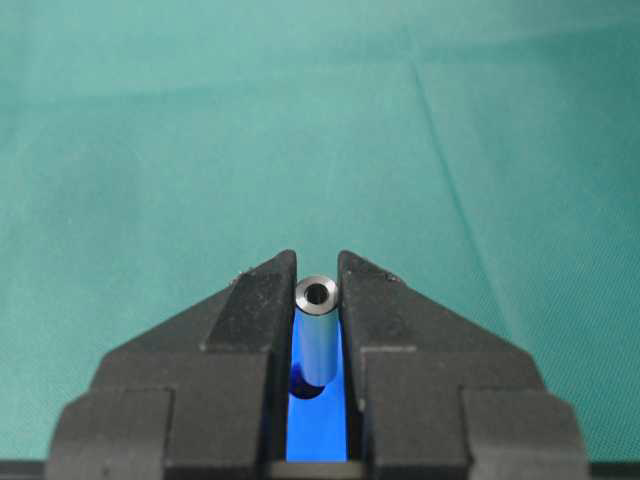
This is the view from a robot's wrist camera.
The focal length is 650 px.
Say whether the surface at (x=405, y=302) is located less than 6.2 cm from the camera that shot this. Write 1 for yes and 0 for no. 0
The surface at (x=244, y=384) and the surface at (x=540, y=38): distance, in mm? 339 mm.
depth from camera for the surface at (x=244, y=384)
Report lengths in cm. 8.8 cm.
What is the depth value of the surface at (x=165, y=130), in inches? 13.1 in.
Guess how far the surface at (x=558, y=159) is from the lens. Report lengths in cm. 31.8 cm.
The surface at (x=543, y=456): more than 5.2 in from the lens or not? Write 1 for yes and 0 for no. 0
